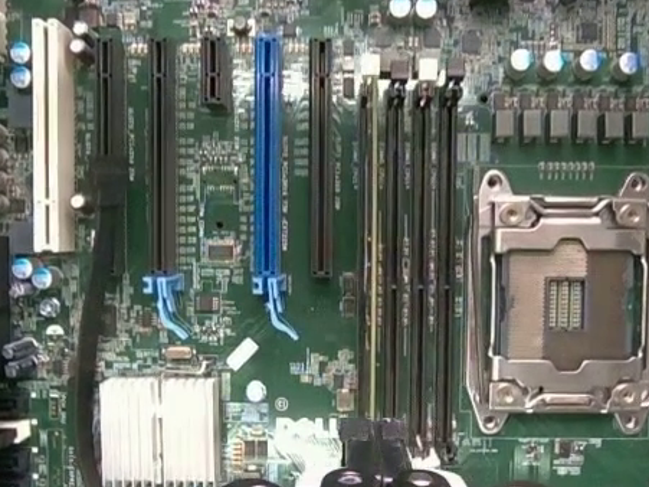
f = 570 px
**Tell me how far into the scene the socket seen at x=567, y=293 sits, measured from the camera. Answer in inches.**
8.6

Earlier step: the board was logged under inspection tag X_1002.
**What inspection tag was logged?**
The logged inspection tag was X_1002.

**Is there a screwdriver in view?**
No, none is visible.

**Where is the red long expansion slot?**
There's no red one; the brightly coloured long slot is blue.

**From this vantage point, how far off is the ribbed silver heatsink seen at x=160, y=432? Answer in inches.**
8.5

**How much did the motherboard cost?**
Can't tell from the photo.

